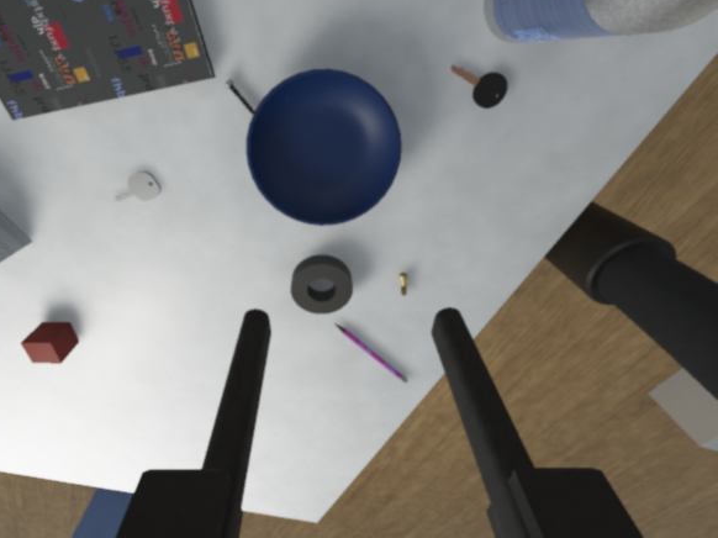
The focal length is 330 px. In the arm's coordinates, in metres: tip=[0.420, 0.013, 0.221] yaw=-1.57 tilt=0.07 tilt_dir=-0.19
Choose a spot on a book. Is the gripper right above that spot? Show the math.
Book: at (72, 21)
Going straight down, the gripper lands at: (332, 169)
Offset right in the picture ≈ -0.194 m
Offset up in the picture ≈ 0.117 m
Picture right, in the arm's axes = (cos(yaw), sin(yaw)) = (cos(-1.57), sin(-1.57)) = (0.001, -1.000)
Picture up, in the arm's axes = (-sin(yaw), cos(yaw)) = (1.000, 0.001)
Move = offset right * picture right + offset up * picture up = -0.194 * (0.001, -1.000) + 0.117 * (1.000, 0.001) = (0.117, 0.194) m
Goal = tip + move = (0.420, 0.013) + (0.117, 0.194) = (0.537, 0.207) m
Distance to move = sqrt(0.117^2 + 0.194^2) = 0.227 m
Lined up (within 0.02 m)? 0.227 >= 0.02, so no
